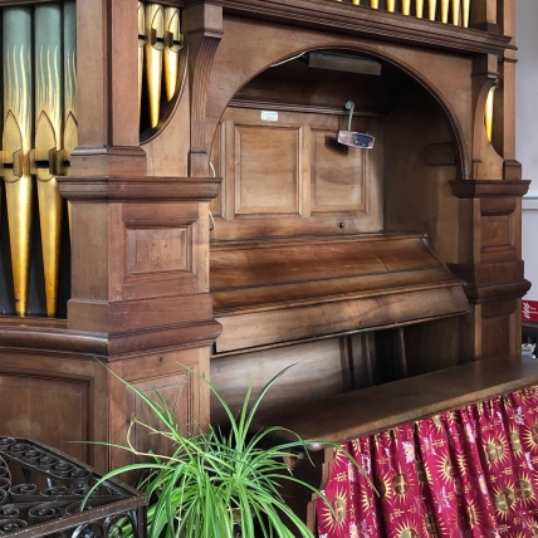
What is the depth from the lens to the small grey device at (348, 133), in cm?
373.2
